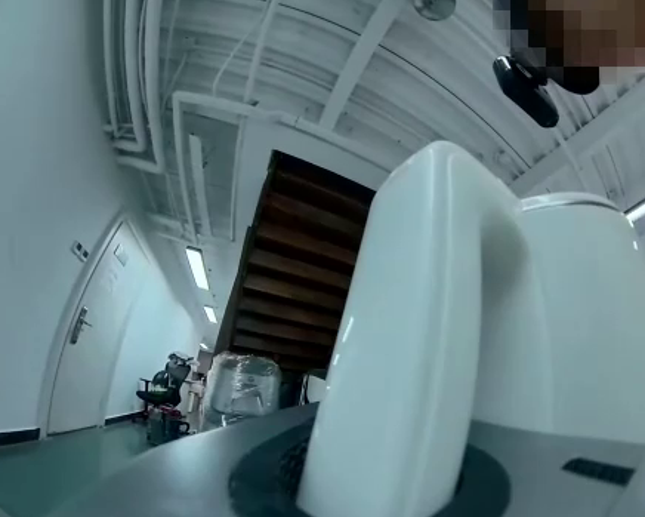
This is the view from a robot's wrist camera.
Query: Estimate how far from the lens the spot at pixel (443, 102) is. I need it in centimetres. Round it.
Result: I'd say 132 cm.
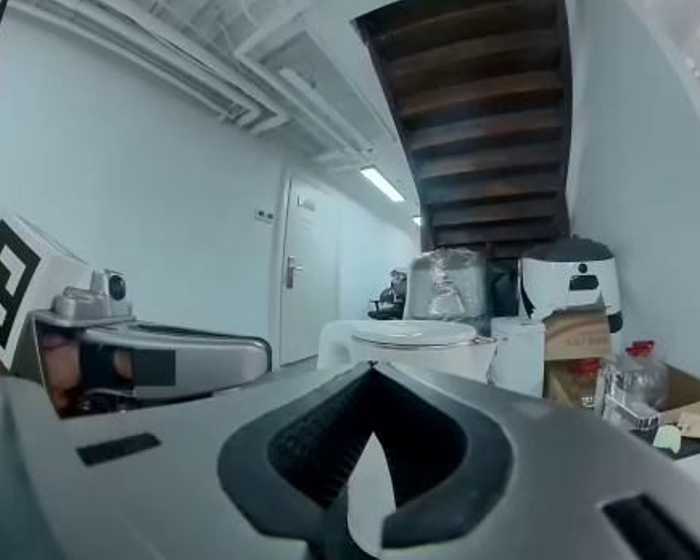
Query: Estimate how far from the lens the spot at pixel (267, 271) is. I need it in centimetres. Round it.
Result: I'd say 238 cm.
